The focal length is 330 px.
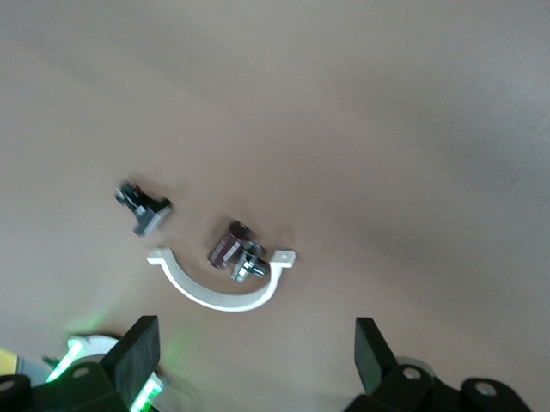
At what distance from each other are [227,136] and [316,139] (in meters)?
0.096

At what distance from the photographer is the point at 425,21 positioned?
0.271 meters

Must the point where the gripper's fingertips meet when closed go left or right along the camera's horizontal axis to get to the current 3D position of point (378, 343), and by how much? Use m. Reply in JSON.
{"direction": "right", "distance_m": 0.048}

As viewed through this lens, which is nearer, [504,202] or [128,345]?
[128,345]

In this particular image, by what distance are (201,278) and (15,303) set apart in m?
0.393

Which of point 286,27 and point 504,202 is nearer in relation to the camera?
point 286,27

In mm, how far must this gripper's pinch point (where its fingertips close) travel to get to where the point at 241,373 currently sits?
469

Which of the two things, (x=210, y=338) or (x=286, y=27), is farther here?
(x=210, y=338)

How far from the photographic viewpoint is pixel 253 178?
377 millimetres

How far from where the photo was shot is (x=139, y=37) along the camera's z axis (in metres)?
0.322

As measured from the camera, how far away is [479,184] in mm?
330

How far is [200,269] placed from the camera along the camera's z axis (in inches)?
18.37

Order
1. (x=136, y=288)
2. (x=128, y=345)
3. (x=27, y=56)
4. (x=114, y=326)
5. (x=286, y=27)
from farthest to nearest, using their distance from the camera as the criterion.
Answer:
(x=114, y=326) > (x=136, y=288) > (x=27, y=56) > (x=286, y=27) > (x=128, y=345)

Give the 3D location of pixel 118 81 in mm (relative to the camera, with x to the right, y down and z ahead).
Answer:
(-169, -136, 349)

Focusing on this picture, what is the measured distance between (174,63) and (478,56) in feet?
0.904

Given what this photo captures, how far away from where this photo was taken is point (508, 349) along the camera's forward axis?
1.413ft

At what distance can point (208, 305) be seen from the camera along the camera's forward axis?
1.525 ft

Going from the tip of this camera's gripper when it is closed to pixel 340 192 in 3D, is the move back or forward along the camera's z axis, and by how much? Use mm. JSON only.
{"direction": "forward", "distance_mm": 200}

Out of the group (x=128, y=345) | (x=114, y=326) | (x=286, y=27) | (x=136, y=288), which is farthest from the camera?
(x=114, y=326)

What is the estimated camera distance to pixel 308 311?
46.5cm

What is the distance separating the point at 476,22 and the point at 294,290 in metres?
0.348

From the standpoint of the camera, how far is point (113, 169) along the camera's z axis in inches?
16.05

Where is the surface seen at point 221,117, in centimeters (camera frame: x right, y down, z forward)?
(-5.9, -9.7, 34.7)

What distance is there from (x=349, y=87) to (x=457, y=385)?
456 mm

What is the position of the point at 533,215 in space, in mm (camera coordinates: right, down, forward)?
(260, 6, 335)

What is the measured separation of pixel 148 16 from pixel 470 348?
0.545 m

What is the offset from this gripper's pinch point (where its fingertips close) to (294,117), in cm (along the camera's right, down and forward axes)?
(2.7, -15.5, 16.8)
